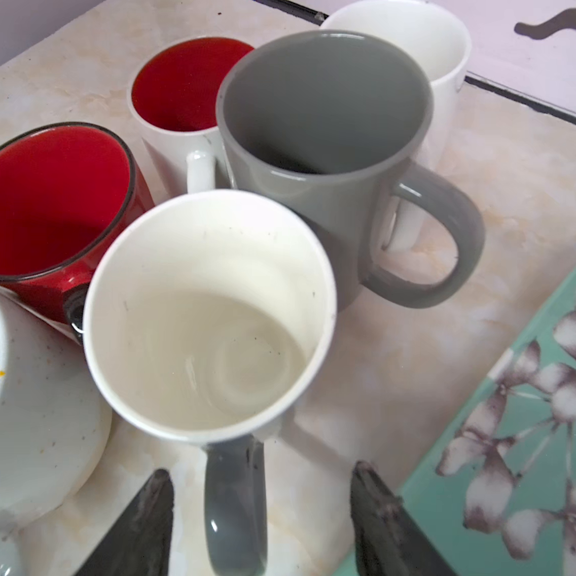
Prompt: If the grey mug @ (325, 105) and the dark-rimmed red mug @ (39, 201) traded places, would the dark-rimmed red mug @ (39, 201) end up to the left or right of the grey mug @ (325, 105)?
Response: right

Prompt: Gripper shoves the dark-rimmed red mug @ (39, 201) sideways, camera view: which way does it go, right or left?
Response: left

